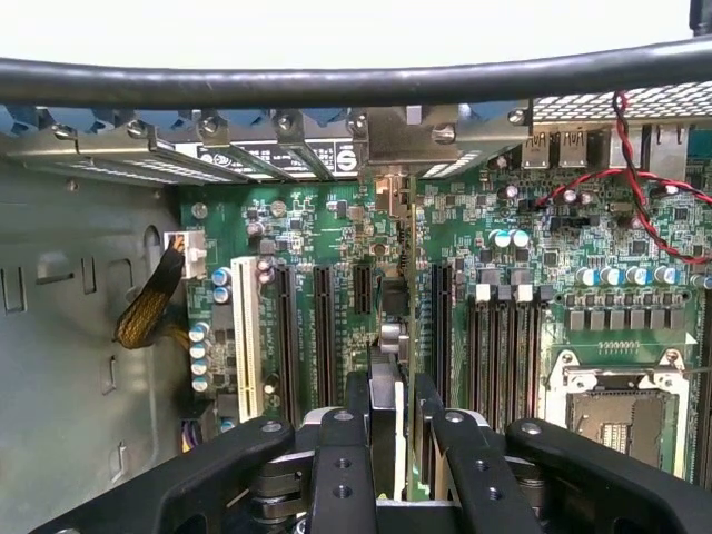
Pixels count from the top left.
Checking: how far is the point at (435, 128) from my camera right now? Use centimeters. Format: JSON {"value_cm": 11.4}
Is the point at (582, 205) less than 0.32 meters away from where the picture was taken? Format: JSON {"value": true}
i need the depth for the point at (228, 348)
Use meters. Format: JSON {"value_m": 0.237}
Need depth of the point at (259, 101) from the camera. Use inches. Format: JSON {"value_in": 3.0}
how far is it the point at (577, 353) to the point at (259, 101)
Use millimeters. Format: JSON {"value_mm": 219}
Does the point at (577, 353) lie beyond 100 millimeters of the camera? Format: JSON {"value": true}
